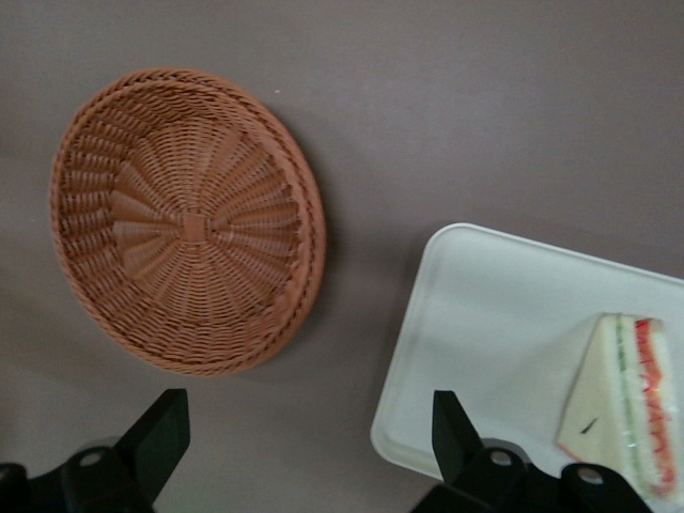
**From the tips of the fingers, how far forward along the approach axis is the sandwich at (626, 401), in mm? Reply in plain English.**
The forward offset of the sandwich at (626, 401) from the gripper's fingertips along the tool axis is 158 millimetres.

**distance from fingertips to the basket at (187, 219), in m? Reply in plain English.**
Straight-line range from the fingertips to the basket at (187, 219): 0.324 metres.

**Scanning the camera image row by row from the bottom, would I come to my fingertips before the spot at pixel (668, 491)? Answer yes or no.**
No.

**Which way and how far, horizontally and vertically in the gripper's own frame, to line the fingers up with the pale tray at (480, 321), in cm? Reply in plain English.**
The sideways and vertical offset from the gripper's axis to the pale tray at (480, 321) is 14.4 centimetres to the right and 4.4 centimetres down.

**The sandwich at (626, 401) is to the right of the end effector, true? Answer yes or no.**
Yes.

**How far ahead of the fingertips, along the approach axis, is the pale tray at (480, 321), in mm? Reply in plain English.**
Moving straight along its axis, the tool tip reaches the level of the pale tray at (480, 321) after 232 millimetres.

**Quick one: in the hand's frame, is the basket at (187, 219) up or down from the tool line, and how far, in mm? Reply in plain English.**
The up/down offset of the basket at (187, 219) from the tool axis, in the gripper's frame, is 51 millimetres up.

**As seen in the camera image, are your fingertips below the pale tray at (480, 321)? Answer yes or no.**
Yes.

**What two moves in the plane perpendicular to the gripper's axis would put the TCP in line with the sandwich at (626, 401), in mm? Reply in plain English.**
To line the gripper up with the sandwich at (626, 401) in its own frame, it should move 243 millimetres to the right and 89 millimetres down.

